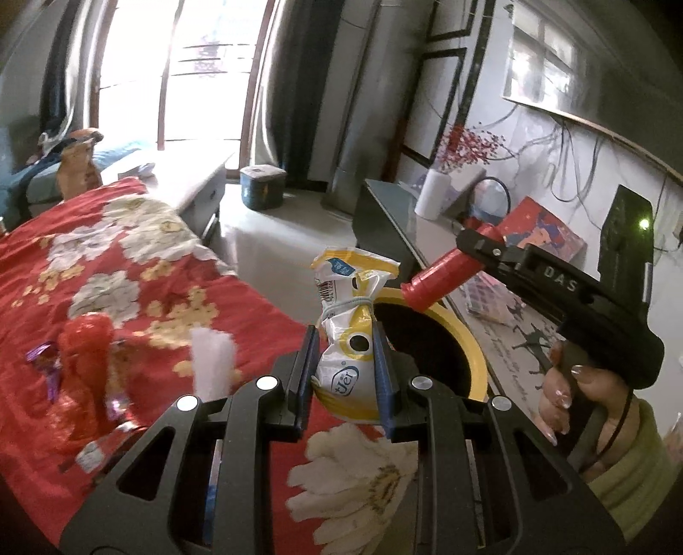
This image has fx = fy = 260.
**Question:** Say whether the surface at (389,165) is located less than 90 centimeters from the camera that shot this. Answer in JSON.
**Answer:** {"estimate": false}

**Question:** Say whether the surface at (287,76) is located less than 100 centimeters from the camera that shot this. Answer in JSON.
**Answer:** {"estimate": false}

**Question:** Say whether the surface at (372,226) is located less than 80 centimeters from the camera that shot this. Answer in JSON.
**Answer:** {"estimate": false}

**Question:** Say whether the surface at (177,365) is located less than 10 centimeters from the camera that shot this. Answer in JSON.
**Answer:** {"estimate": false}

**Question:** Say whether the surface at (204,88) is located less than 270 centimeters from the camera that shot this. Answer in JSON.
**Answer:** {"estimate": true}

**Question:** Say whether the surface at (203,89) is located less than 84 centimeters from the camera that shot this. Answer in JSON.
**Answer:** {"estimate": false}

